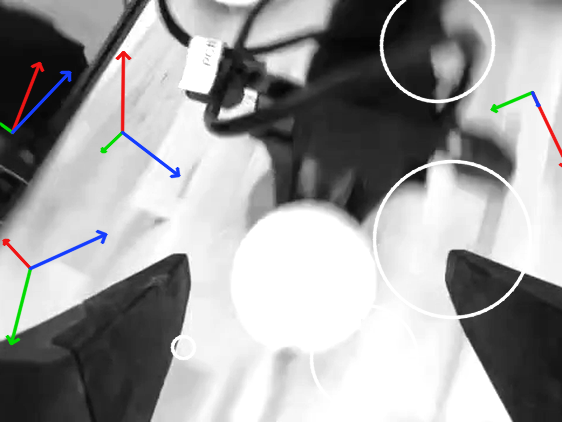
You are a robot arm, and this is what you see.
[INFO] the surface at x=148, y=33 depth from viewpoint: 41.6 cm
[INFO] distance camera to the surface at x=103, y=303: 7.5 cm
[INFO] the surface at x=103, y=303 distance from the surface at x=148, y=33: 41.6 cm
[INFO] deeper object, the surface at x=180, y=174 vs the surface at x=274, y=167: The surface at x=180, y=174
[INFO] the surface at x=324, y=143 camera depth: 15.2 cm
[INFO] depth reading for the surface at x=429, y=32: 16.6 cm
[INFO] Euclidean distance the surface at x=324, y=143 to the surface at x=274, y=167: 8.2 cm
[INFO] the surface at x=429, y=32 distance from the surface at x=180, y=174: 25.8 cm
